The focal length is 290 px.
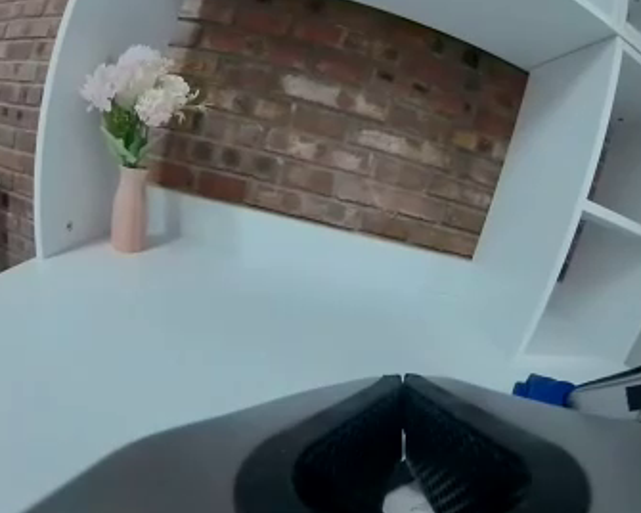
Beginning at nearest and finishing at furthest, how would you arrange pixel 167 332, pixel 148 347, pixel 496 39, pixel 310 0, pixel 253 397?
1. pixel 253 397
2. pixel 148 347
3. pixel 167 332
4. pixel 496 39
5. pixel 310 0

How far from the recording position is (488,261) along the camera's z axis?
1.563 ft

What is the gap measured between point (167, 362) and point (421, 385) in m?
0.260

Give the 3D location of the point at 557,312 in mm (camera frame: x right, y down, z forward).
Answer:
(525, 143, 512)

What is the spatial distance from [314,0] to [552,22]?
0.451 meters

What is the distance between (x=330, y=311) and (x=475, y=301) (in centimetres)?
29.0

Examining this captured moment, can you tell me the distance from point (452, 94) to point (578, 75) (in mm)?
269

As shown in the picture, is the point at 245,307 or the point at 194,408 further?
the point at 245,307

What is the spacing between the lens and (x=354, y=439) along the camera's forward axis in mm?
79

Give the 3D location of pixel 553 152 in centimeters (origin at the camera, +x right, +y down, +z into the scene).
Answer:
(34.6, -15.8, 32.7)

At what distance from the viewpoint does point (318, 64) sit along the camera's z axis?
51.7cm

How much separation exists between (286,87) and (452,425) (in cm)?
61.6

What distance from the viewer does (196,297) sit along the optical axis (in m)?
0.388

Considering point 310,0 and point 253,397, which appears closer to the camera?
point 253,397

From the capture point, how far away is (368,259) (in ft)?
1.828

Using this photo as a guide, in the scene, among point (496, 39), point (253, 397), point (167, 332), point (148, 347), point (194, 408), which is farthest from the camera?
point (496, 39)

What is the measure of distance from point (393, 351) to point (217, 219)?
1.301 feet

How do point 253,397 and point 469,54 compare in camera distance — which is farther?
point 469,54

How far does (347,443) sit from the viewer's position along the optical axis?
7.6cm

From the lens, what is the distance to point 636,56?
18.9 cm

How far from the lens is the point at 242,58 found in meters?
0.526

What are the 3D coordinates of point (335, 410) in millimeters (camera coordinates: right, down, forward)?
(3, 46, 83)

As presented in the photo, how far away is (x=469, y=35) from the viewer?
385 mm
